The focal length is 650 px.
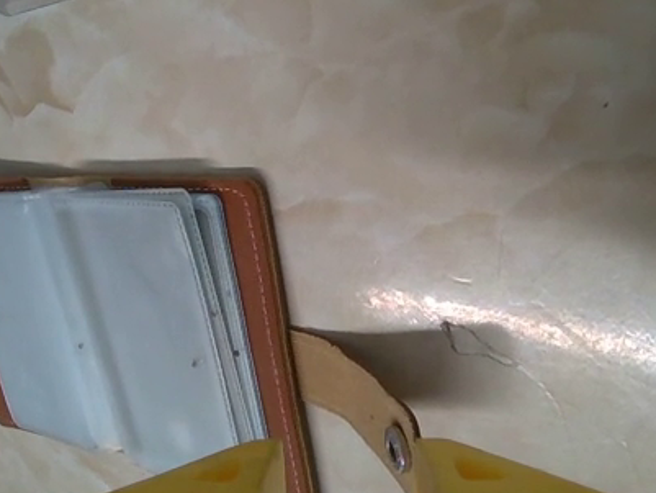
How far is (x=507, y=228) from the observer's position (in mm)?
128

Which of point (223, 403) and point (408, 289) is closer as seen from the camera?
point (408, 289)

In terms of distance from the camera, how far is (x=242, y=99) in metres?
0.156

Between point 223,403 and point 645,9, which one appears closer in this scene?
point 645,9

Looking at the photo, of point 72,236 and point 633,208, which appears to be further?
point 72,236

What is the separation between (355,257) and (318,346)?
2.9cm

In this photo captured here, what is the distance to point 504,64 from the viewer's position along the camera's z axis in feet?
0.384

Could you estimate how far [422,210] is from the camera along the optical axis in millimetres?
138

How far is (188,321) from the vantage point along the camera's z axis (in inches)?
7.04

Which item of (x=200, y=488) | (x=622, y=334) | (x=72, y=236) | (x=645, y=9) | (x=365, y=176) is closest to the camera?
(x=200, y=488)

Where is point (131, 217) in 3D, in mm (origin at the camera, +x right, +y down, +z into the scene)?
(-54, -8, 178)

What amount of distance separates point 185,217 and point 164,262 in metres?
0.016

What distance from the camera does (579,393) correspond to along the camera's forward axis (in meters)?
0.131

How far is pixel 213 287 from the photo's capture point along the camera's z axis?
0.172 meters

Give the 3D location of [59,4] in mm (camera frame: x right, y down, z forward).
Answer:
(-77, -70, 184)

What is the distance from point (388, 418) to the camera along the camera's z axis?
0.513ft

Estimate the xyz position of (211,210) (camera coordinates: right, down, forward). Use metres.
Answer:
(-0.030, -0.009, 0.166)

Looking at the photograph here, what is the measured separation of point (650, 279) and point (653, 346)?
14mm

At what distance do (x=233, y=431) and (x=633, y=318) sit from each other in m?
0.115

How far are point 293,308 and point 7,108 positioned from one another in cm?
12.6

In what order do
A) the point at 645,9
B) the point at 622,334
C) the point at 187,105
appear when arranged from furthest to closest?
the point at 187,105 > the point at 622,334 > the point at 645,9

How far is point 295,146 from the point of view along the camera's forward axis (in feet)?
0.497
